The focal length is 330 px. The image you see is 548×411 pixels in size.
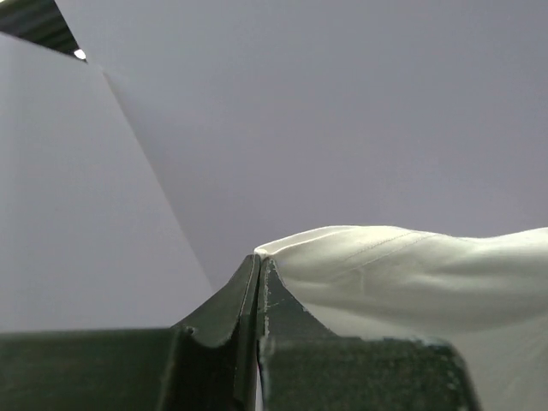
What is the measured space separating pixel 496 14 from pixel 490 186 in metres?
0.216

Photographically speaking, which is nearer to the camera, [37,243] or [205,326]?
[205,326]

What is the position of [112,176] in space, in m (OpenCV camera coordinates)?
(-0.230, -0.043, 0.456)

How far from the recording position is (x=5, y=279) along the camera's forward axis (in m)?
0.296

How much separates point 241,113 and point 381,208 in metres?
0.249

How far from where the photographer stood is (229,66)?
47.9cm

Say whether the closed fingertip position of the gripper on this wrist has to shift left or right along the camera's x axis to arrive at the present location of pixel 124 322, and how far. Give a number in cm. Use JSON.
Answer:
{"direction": "left", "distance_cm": 17.5}

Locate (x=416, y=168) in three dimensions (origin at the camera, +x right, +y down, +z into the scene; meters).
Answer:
(0.193, -0.056, 0.469)

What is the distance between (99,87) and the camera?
49.8 centimetres

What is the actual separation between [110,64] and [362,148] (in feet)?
1.339

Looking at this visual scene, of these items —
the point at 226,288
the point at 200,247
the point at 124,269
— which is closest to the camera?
the point at 226,288

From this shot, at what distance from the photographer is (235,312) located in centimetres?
8.5

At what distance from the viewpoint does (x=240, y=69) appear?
0.478 m

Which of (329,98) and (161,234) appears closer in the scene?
(329,98)

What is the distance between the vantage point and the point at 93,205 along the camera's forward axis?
1.345 ft

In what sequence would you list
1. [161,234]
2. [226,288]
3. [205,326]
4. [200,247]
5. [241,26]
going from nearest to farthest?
[205,326]
[226,288]
[241,26]
[161,234]
[200,247]

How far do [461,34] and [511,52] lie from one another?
6.6 centimetres

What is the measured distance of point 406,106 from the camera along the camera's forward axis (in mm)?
450

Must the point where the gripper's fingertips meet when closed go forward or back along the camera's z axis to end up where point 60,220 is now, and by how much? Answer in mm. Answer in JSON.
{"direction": "forward", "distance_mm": 215}

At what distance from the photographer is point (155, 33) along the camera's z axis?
19.24 inches

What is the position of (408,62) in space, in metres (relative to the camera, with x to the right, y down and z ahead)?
(0.169, -0.192, 0.436)

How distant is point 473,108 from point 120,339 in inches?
20.07

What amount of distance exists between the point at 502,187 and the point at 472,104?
124 millimetres

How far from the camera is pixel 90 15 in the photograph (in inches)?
19.76

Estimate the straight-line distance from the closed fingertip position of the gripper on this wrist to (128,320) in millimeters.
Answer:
321

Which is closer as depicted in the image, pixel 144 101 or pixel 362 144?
pixel 362 144

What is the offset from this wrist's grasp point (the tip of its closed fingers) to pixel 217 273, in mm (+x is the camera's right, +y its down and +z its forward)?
(-97, 87, 420)
